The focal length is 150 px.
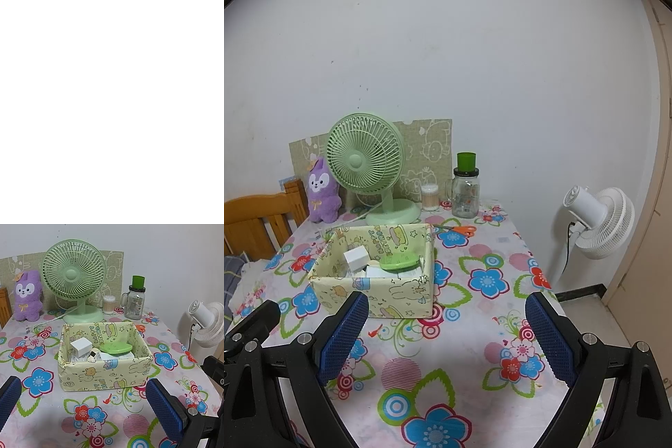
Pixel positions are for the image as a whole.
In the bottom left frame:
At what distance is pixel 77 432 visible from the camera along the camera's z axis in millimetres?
242

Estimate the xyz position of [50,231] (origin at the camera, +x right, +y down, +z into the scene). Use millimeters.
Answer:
(-238, -455, 487)

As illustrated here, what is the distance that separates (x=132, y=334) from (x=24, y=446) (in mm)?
374

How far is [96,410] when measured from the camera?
0.29m

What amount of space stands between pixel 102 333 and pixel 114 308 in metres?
0.30

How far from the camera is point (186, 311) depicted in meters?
0.91

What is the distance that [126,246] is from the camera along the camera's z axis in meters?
0.61

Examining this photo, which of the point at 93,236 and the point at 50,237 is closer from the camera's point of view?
the point at 50,237

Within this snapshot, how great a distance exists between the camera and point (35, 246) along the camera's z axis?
50.3cm

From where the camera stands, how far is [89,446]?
0.22 meters

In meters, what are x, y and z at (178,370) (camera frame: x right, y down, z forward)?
(0.207, 0.103, 0.417)

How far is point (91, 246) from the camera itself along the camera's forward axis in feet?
1.29

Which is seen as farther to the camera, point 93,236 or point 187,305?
point 187,305

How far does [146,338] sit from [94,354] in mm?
245

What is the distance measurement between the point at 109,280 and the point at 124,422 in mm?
607

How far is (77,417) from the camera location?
270mm

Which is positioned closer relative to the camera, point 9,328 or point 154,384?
point 154,384
